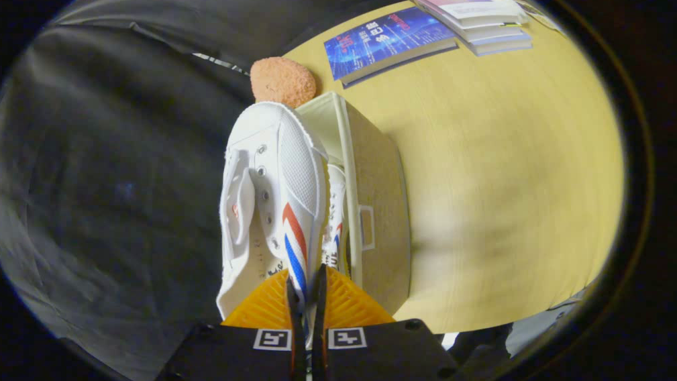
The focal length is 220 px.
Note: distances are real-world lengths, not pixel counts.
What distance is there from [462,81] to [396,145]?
0.603 feet

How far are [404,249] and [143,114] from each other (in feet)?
2.371

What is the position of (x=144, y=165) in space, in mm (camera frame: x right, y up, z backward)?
(-503, 75, -408)

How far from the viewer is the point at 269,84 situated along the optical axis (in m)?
0.414

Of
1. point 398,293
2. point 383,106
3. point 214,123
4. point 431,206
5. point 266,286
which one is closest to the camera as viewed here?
point 266,286

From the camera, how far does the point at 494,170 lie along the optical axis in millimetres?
256

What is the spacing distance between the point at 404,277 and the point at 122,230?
0.616 metres

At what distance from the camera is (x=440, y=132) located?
30.9 centimetres

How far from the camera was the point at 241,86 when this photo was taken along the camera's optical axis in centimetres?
70.1

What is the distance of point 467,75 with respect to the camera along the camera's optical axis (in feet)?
0.920

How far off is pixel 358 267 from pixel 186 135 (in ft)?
2.124

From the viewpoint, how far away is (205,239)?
544 mm

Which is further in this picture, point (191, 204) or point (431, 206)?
point (191, 204)

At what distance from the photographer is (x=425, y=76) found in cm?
32.5

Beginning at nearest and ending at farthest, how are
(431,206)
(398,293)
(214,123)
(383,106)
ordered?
(398,293)
(431,206)
(383,106)
(214,123)

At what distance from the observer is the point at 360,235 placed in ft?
0.556

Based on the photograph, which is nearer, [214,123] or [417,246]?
[417,246]

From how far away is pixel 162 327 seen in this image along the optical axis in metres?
0.341

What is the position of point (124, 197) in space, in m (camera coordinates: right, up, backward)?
(-0.524, -0.024, -0.352)

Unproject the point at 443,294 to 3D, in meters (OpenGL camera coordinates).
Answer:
(0.162, -0.175, -0.268)

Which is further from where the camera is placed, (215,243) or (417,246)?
(215,243)

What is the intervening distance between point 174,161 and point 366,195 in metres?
0.571

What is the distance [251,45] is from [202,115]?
0.358 meters
